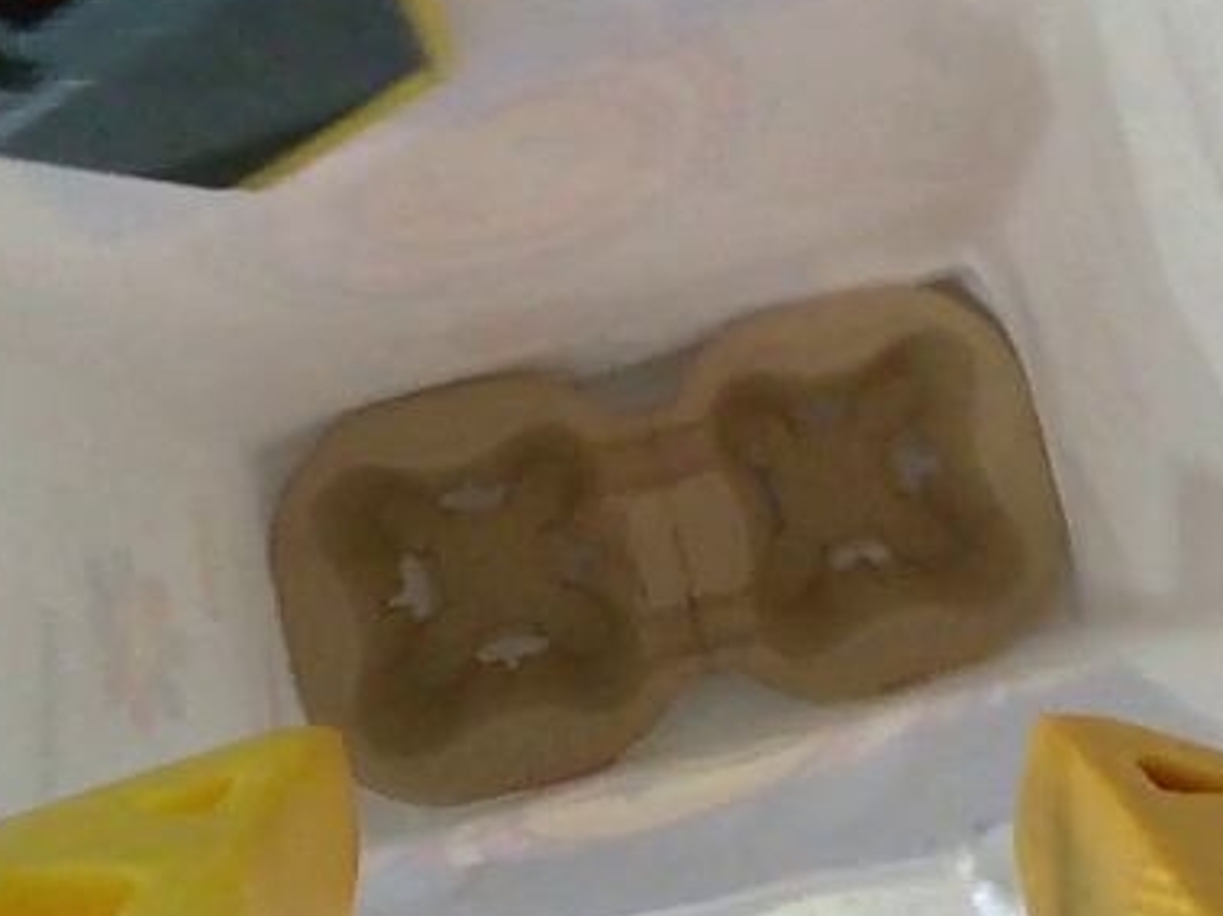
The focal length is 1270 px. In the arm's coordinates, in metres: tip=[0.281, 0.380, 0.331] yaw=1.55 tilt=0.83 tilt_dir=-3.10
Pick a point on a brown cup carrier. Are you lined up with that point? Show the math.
Brown cup carrier: at (517, 562)
Spot straight below the gripper: (747, 802)
Offset right in the picture ~ -0.066 m
Offset up in the picture ~ 0.069 m
Picture right, in the arm's axes = (cos(yaw), sin(yaw)) = (cos(1.55), sin(1.55)) = (0.021, 1.000)
Picture up, in the arm's axes = (-sin(yaw), cos(yaw)) = (-1.000, 0.021)
Move = offset right * picture right + offset up * picture up = -0.066 * (0.021, 1.000) + 0.069 * (-1.000, 0.021) = (-0.070, -0.065) m
Goal = tip + move = (0.281, 0.380) + (-0.070, -0.065) = (0.211, 0.315) m
Distance to move = sqrt((-0.070)**2 + (-0.065)**2) = 0.096 m
Lined up (within 0.02 m)? 0.096 >= 0.02, so no
